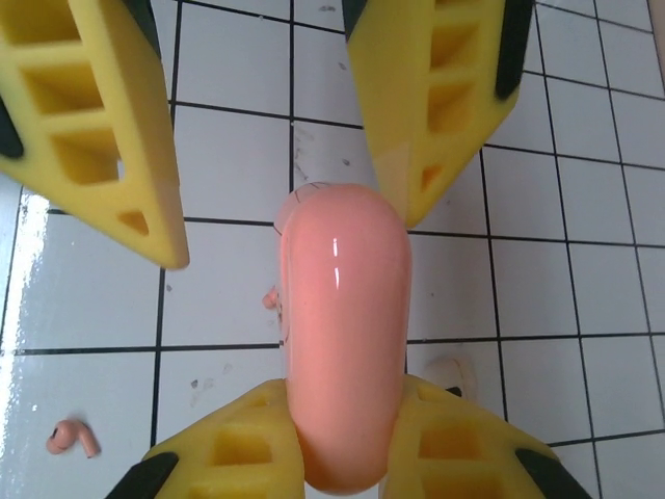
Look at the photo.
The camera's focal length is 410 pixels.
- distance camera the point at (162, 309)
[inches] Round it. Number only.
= 12
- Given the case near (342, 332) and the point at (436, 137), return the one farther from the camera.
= point at (436, 137)
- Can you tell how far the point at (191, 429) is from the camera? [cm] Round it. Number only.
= 7
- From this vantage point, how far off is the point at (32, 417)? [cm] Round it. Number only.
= 27
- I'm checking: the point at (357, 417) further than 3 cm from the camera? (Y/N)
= Y
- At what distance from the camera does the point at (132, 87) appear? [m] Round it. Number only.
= 0.08
